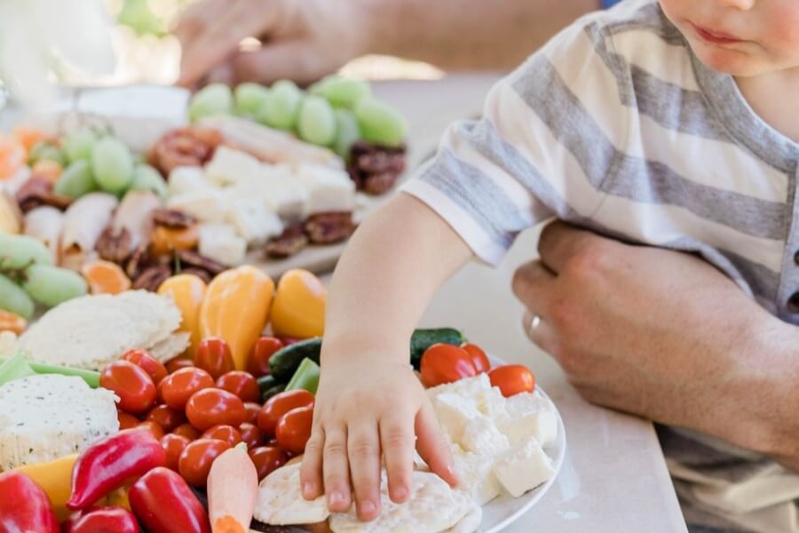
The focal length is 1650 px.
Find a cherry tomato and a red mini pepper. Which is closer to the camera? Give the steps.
Cherry tomato: at (215, 409), depth ~ 75.7 cm
Red mini pepper: at (113, 465), depth ~ 67.9 cm
Compare the depths: 67.9 < 75.7
Closer to the camera: red mini pepper
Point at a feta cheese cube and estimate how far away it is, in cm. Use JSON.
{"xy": [523, 468], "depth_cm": 71.7}
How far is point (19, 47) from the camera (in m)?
0.53
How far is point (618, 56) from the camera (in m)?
0.85
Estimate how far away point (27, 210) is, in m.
1.07
